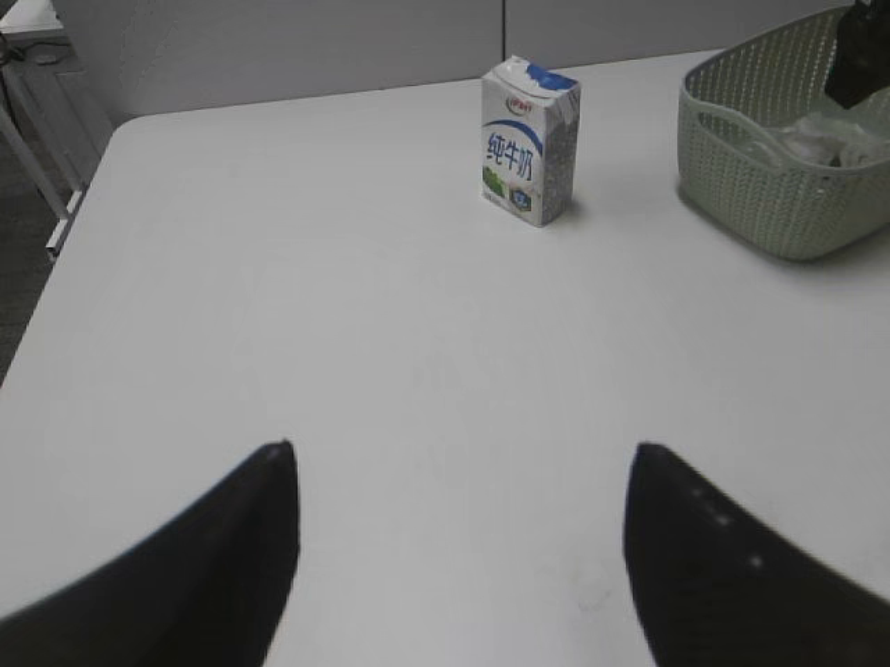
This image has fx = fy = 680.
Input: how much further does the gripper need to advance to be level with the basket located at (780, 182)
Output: approx. 32.0cm
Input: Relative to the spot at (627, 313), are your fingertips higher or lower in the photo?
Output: lower
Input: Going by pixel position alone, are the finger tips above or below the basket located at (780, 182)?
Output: below
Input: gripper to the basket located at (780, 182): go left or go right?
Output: right
